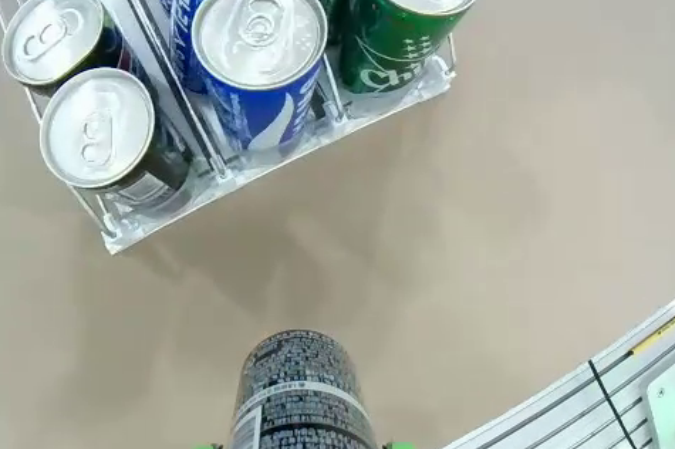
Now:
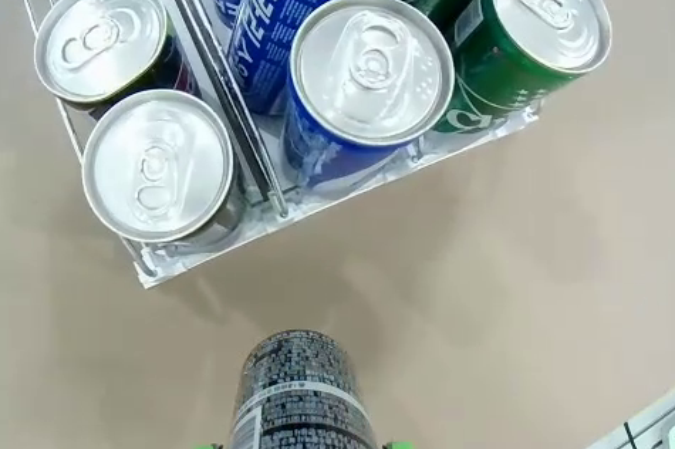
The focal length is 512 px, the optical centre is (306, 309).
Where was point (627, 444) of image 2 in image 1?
[603, 401]
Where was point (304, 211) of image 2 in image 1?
[247, 176]
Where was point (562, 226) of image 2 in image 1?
[495, 177]
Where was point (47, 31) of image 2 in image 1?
[12, 32]
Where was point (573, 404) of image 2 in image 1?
[523, 347]
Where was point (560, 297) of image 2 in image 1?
[499, 243]
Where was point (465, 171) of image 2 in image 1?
[396, 132]
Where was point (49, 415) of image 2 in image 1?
[32, 378]
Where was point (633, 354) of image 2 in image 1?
[582, 297]
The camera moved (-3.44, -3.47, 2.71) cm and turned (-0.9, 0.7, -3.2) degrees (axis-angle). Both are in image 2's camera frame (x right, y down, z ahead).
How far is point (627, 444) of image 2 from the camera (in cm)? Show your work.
In image 1: (603, 401)
Lens distortion: too large to triangulate
Estimated depth ~ 46.7 cm
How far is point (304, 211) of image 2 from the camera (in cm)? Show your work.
In image 1: (247, 176)
Lens distortion: small
Without the rotation = (247, 176) rotated by (0.9, -0.7, 3.2) degrees = (248, 164)
Shift in x = 248 - 304 = -56 px
Pixels from centre = 248 - 306 = -58 px
Depth = (focal length * move right - pixels from centre * move ahead) / shift = (512 * (-3.44) - (-58) * 2.71) / (-56) = (-1761.28 - (-157.18)) / (-56) = -1604.1 / (-56) = 28.6 cm
